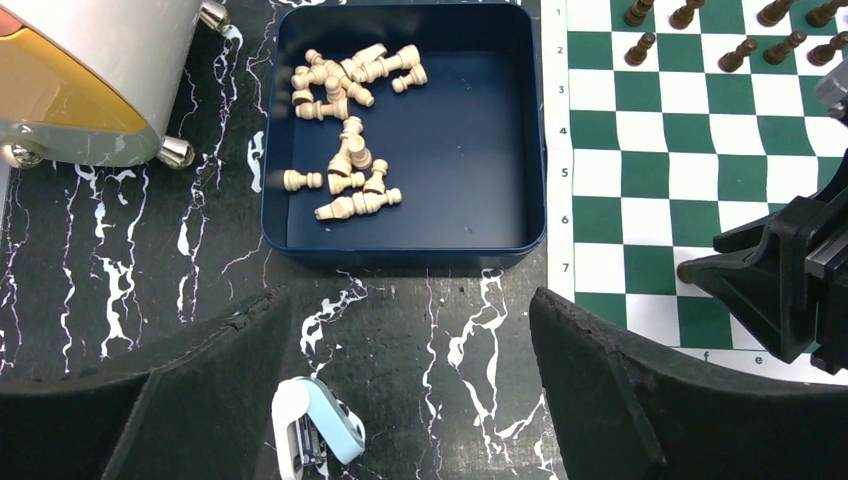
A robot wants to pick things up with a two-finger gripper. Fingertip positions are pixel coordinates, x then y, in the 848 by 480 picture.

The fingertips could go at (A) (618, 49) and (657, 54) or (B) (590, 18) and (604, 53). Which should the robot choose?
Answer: A

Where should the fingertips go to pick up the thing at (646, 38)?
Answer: [[620, 40], [657, 62]]

